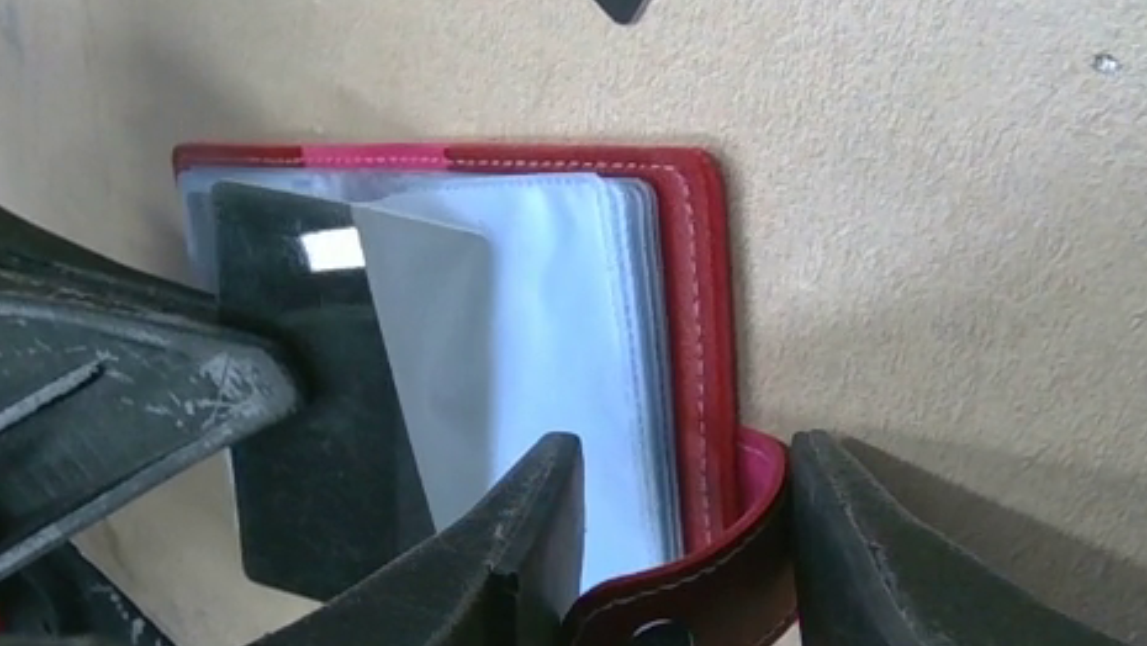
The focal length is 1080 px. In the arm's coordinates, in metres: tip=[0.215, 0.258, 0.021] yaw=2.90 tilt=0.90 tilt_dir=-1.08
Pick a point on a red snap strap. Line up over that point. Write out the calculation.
Red snap strap: at (662, 642)
Spot straight below the gripper: (717, 438)
Offset right in the picture ≈ 0.016 m (measured in the arm's xy plane; from this camera angle, the point appears left of the landing spot)
Offset up in the picture ≈ -0.014 m
Picture right, in the arm's axes = (cos(yaw), sin(yaw)) = (cos(2.90), sin(2.90)) = (-0.971, 0.239)
Picture up, in the arm's axes = (-sin(yaw), cos(yaw)) = (-0.239, -0.971)
Move = offset right × picture right + offset up × picture up = 0.016 × (-0.971, 0.239) + (-0.014) × (-0.239, -0.971) = (-0.012, 0.017) m
Target = tip + move = (0.215, 0.258) + (-0.012, 0.017) = (0.203, 0.275) m
Distance to move = √((-0.012)² + 0.017²) = 0.021 m
Lined up to begin with (within 0.02 m)? 0.021 ≥ 0.02, so no
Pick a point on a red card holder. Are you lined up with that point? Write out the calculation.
Red card holder: at (571, 329)
Spot straight below the gripper: (717, 438)
Offset right in the picture ≈ -0.025 m
Offset up in the picture ≈ 0.013 m
Picture right, in the arm's axes = (cos(yaw), sin(yaw)) = (cos(2.90), sin(2.90)) = (-0.971, 0.239)
Picture up, in the arm's axes = (-sin(yaw), cos(yaw)) = (-0.239, -0.971)
Move = offset right × picture right + offset up × picture up = -0.025 × (-0.971, 0.239) + 0.013 × (-0.239, -0.971) = (0.021, -0.019) m
Target = tip + move = (0.215, 0.258) + (0.021, -0.019) = (0.236, 0.239) m
Distance to move = √(0.021² + (-0.019)²) = 0.028 m
Lined up (within 0.02 m)? 0.028 ≥ 0.02, so no
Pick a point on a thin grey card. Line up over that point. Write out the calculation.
Thin grey card: at (430, 329)
Spot straight below the gripper: (717, 438)
Offset right in the picture ≈ -0.056 m
Offset up in the picture ≈ 0.008 m
Picture right, in the arm's axes = (cos(yaw), sin(yaw)) = (cos(2.90), sin(2.90)) = (-0.971, 0.239)
Picture up, in the arm's axes = (-sin(yaw), cos(yaw)) = (-0.239, -0.971)
Move = offset right × picture right + offset up × picture up = -0.056 × (-0.971, 0.239) + 0.008 × (-0.239, -0.971) = (0.052, -0.021) m
Target = tip + move = (0.215, 0.258) + (0.052, -0.021) = (0.267, 0.237) m
Distance to move = √(0.052² + (-0.021)²) = 0.056 m
Lined up to begin with (within 0.02 m)? 0.056 ≥ 0.02, so no
